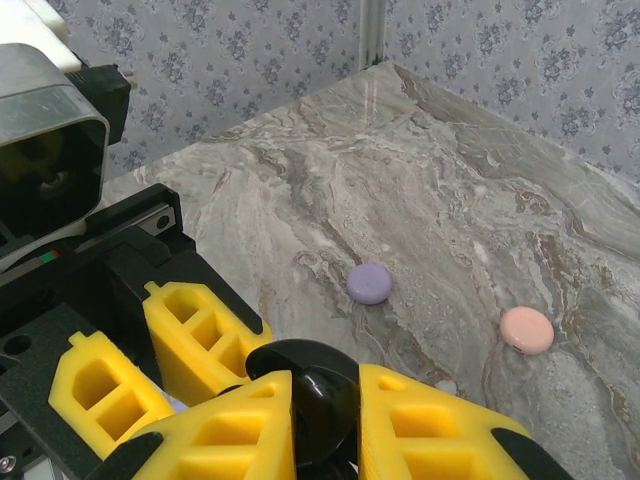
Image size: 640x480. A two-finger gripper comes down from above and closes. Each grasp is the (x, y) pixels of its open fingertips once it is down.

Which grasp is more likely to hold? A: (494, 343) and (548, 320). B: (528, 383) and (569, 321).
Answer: A

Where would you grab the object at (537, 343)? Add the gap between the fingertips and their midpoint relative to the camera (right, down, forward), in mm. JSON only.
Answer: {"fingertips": [[492, 312], [556, 356]], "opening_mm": 70, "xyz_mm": [206, 96, 397]}

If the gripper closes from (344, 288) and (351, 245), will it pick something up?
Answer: No

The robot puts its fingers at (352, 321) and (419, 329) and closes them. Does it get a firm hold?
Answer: No

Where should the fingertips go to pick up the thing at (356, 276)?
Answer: [[337, 284], [400, 290]]

